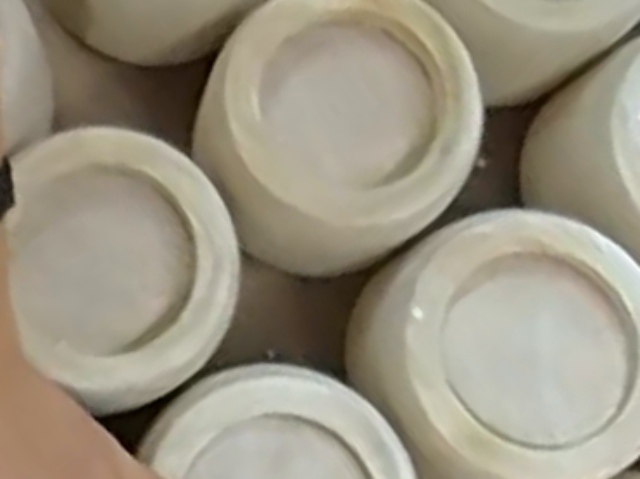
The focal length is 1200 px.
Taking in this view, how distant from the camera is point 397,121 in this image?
1.936ft

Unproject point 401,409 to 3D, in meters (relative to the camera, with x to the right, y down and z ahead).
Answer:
(0.035, 0.077, 0.574)

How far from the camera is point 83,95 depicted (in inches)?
26.32

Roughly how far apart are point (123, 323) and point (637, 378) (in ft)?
0.760

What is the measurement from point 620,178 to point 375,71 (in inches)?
4.86

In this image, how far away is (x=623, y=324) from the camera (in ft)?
1.902

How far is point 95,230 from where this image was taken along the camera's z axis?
56.1 cm

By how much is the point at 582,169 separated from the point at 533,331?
0.088m

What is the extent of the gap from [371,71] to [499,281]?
117mm

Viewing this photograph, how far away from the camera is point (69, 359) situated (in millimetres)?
541

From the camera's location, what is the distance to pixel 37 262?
551mm

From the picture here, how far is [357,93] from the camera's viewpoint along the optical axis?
0.593m

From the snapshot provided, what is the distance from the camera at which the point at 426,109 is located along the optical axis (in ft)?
1.941

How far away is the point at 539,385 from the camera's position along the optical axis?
0.574 m

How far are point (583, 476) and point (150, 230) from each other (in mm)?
220

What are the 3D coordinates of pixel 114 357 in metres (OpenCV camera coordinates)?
(-0.093, 0.054, 0.545)

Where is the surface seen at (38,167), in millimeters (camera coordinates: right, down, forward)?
(-132, -33, 553)
